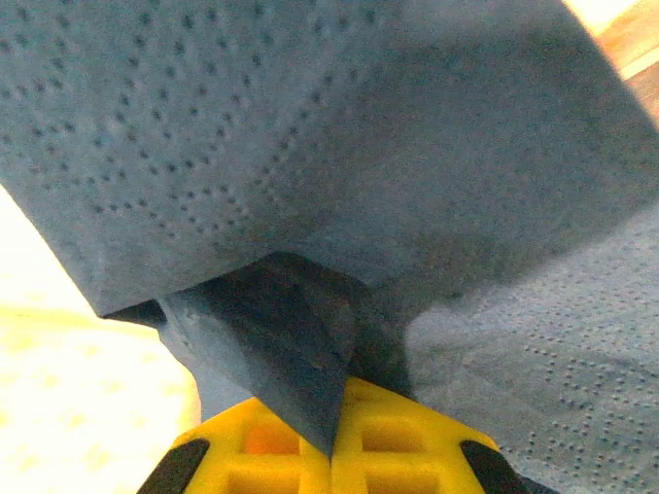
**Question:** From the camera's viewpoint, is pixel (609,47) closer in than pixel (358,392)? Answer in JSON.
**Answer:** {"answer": false}

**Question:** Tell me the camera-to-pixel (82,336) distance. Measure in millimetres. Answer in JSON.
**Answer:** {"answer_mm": 880}

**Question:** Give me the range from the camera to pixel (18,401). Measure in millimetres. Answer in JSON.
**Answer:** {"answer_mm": 759}

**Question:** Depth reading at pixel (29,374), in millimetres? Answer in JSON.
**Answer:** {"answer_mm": 787}

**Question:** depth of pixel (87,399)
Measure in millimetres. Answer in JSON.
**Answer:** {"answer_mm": 835}

